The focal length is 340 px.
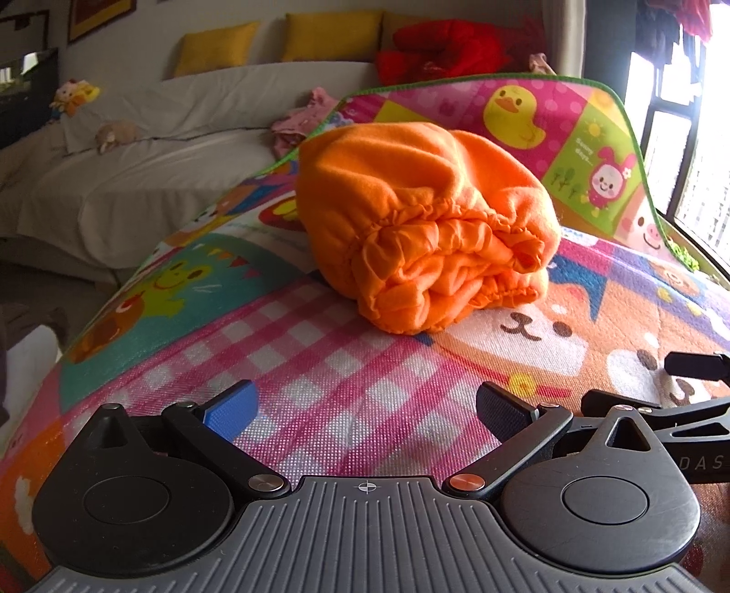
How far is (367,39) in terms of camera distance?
1.038 m

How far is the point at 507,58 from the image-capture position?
0.787 metres

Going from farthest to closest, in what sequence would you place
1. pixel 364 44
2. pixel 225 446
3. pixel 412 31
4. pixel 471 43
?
pixel 364 44 → pixel 412 31 → pixel 471 43 → pixel 225 446

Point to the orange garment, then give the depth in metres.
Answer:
(424, 237), 0.166 metres

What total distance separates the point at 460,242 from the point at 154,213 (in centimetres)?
83.6

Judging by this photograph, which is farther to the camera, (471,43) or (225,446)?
(471,43)

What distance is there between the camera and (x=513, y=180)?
0.768ft

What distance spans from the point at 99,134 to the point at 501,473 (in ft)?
5.550

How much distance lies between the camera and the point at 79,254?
2.756 feet

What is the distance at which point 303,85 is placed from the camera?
1.054 m

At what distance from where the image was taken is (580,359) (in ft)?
0.626

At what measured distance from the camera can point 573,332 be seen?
21.2 cm

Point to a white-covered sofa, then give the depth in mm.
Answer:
(151, 151), 985 mm

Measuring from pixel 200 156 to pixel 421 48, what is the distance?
78.1 cm

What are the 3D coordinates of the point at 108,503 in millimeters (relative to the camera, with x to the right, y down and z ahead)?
(-50, 39, 43)

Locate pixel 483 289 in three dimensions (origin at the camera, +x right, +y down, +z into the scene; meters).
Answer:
(0.076, -0.007, 0.212)

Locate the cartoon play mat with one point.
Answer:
(347, 392)

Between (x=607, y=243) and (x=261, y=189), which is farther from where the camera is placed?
(x=261, y=189)

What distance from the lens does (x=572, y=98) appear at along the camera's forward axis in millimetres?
446

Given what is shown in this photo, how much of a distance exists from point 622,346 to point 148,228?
0.975 metres
